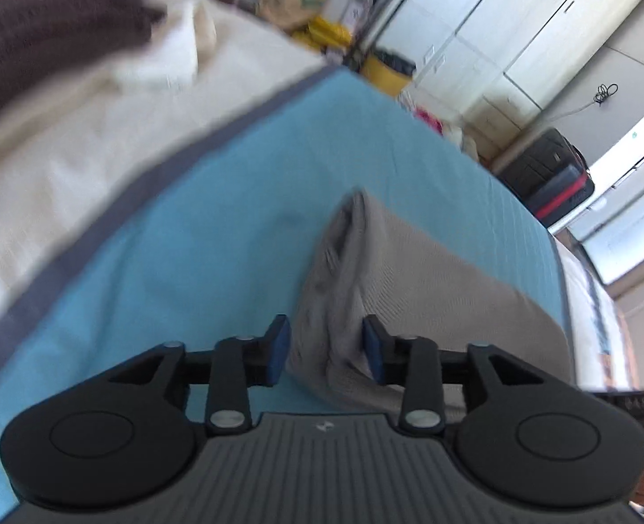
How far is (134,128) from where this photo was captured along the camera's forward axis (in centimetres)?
21.2

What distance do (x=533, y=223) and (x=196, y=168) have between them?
0.531 m

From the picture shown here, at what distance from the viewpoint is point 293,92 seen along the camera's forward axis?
0.342 meters

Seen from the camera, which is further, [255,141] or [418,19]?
[418,19]

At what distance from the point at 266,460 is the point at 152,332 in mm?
126

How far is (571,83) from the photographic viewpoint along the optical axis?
1.265m

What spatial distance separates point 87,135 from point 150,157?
0.058 meters

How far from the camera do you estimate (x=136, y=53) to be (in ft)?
0.753

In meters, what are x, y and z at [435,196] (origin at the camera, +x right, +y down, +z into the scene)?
(0.127, -0.072, 0.350)

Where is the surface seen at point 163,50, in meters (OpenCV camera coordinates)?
(-0.155, -0.203, 0.246)

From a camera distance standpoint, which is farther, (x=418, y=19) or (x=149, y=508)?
(x=418, y=19)

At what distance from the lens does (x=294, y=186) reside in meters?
0.255

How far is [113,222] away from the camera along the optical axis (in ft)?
0.557

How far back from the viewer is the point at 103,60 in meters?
0.206

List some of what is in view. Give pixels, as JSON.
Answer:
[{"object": "grey band", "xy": [110, 219]}]

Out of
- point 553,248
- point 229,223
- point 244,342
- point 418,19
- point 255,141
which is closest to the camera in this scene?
point 244,342

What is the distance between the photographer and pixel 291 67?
0.378m

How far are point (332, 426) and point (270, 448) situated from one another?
0.53 inches
